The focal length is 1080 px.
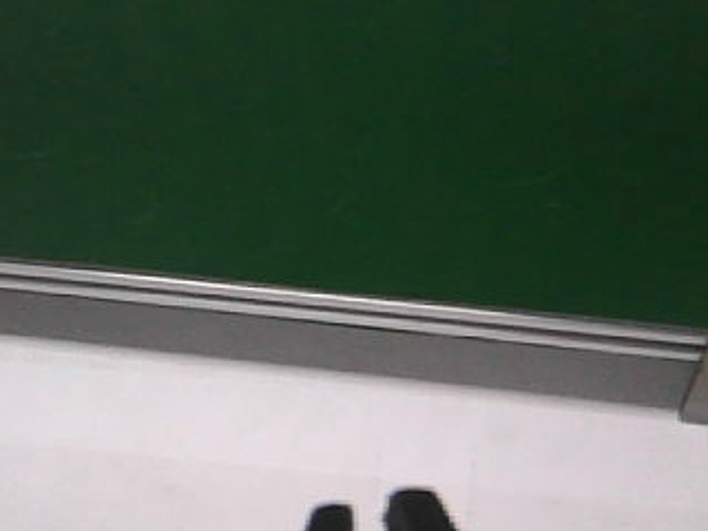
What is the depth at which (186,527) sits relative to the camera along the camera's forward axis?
34.9 centimetres

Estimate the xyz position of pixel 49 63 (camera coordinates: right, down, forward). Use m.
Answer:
(-0.096, -0.064, 0.346)

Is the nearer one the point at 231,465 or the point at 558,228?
the point at 558,228

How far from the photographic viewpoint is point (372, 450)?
0.351 m

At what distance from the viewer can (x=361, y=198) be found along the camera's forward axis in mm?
313

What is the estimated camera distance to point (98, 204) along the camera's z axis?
323 mm

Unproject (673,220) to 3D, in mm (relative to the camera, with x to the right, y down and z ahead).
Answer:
(88, -12, 297)

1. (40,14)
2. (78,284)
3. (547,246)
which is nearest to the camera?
(547,246)

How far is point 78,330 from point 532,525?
170 mm

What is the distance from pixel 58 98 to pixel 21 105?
0.012 metres

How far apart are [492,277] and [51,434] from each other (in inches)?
6.52

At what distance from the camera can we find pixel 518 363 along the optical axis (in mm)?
347

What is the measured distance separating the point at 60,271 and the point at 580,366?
161mm

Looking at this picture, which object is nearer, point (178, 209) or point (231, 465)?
point (178, 209)

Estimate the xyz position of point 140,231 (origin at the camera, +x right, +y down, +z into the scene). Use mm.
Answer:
(-62, -10, 318)

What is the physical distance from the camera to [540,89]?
319 millimetres

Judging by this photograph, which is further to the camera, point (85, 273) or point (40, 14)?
point (40, 14)

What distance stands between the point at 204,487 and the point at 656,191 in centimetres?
17.1

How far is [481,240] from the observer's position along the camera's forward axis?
30.2 cm

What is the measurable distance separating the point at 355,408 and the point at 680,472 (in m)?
0.105

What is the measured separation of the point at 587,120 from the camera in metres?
0.313

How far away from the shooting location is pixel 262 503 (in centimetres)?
34.9

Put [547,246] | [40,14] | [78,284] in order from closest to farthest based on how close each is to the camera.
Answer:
[547,246] < [78,284] < [40,14]
